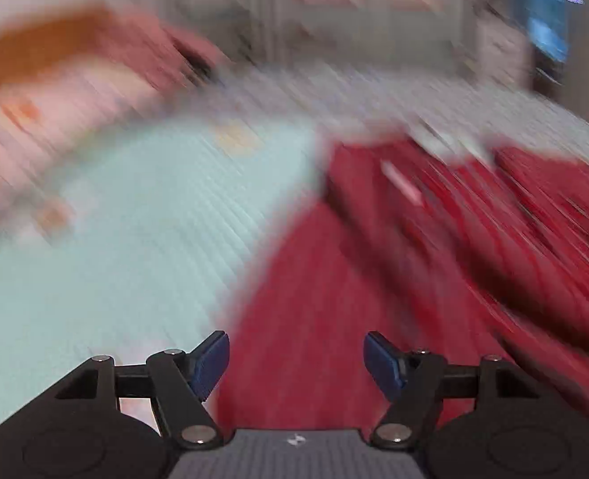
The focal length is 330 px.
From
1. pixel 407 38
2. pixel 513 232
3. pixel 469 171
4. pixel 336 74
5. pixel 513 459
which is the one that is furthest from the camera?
pixel 407 38

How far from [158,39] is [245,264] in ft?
3.211

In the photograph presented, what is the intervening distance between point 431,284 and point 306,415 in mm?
157

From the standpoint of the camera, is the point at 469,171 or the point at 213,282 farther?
the point at 469,171

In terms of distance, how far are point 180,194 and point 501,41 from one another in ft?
7.174

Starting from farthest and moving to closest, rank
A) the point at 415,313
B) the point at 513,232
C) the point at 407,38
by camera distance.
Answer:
1. the point at 407,38
2. the point at 513,232
3. the point at 415,313

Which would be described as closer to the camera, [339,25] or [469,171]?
[469,171]

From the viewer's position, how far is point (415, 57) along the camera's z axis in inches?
69.10

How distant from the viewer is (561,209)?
370 millimetres

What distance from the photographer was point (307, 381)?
0.210 meters

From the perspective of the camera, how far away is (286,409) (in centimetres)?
19.3

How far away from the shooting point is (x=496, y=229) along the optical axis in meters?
0.328

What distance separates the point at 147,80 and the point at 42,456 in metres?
1.054

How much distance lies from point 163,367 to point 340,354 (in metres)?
0.164

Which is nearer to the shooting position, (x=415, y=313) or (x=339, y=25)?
(x=415, y=313)

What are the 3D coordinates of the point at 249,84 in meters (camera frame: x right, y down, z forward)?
(-0.140, -0.483, 0.952)

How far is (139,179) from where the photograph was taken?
472 mm

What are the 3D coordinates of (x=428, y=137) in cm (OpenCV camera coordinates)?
(24.6, -19.0, 55.6)

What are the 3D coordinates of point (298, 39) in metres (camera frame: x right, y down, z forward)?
(0.023, -1.245, 1.805)

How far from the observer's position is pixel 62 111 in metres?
0.569

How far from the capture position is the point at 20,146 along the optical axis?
466mm

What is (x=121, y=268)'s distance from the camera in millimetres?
315

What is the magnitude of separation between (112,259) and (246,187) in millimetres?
194
